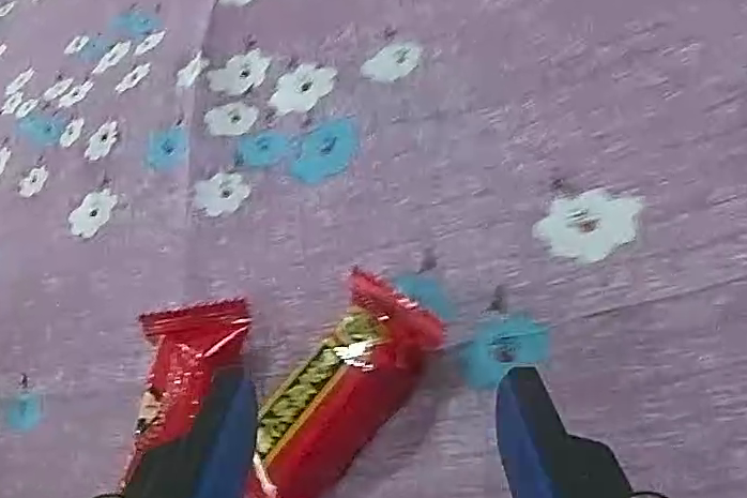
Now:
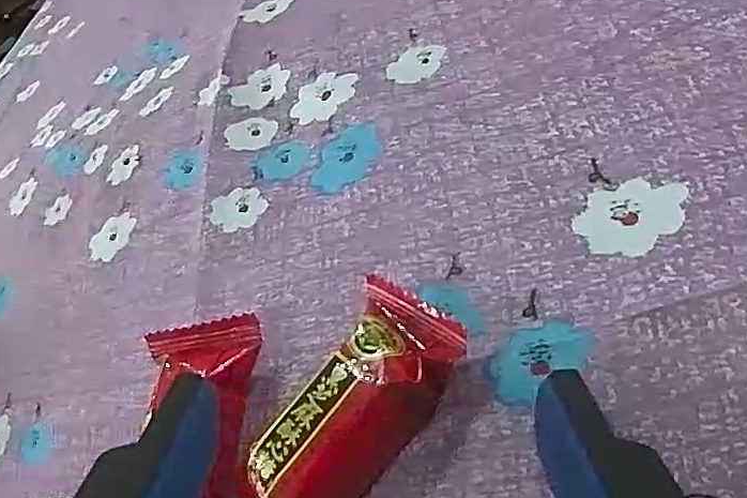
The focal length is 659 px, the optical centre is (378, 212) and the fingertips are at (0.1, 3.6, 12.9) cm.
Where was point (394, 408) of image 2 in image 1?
[377, 390]
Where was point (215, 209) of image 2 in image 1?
[199, 192]
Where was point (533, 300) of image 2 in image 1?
[500, 295]
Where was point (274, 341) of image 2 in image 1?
[261, 322]
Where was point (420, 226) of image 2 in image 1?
[397, 221]
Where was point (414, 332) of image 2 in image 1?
[396, 322]
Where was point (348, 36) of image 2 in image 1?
[327, 28]
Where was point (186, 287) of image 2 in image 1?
[172, 266]
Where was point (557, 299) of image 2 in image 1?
[520, 295]
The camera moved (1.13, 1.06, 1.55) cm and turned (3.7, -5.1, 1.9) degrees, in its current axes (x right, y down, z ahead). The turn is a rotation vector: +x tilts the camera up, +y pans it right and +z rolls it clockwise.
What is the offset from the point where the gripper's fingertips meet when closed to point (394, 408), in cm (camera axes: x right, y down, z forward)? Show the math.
In image 1: (377, 390)
Lens distortion: small
With the camera's turn undone = (377, 390) rotated by (-3.7, 5.1, -1.9) degrees = (443, 436)
Disparity in x = 443 - 394 = 49 px
Pixels from centre = 443 - 378 = 65 px
Depth = (focal length · move right - pixels from centre · move ahead) / disparity = (659 · 1.13 - 65 · 1.55) / 49 = (744.67 - 100.75) / 49 = 643.92 / 49 = 13.1 cm
Right of the camera = (x - centre x) · depth / focal length = (394 - 378) · 13.1 / 659 = 0.3 cm
Down from the camera = (y - centre y) · depth / focal length = (408 - 212) · 13.1 / 659 = 3.9 cm
From the fingertips = (right, down, depth) - fingertips = (0.3, 3.9, 13.1) - (0.1, 3.6, 12.9) = (0.2, 0.3, 0.2) cm
If I closed now, would that point be between the fingertips? yes
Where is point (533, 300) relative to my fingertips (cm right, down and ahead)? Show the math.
In image 1: (500, 295)
Lens distortion: small
With the camera's turn undone = (500, 295) rotated by (-3.7, 5.1, -1.9) degrees = (567, 336)
Disparity in y = 336 - 300 = 36 px
Pixels from centre = 336 - 212 = 124 px
Depth = (focal length · move down - pixels from centre · move ahead) / disparity = (659 · 1.06 - 124 · 1.55) / 36 = (698.54 - 192.2) / 36 = 506.34 / 36 = 14.1 cm
Right of the camera = (x - centre x) · depth / focal length = (533 - 378) · 14.1 / 659 = 3.3 cm
Down from the camera = (y - centre y) · depth / focal length = (300 - 212) · 14.1 / 659 = 1.9 cm
From the fingertips = (right, down, depth) - fingertips = (3.3, 1.9, 14.1) - (0.1, 3.6, 12.9) = (3.2, -1.7, 1.2) cm
If I closed now, would that point be between the fingertips? no
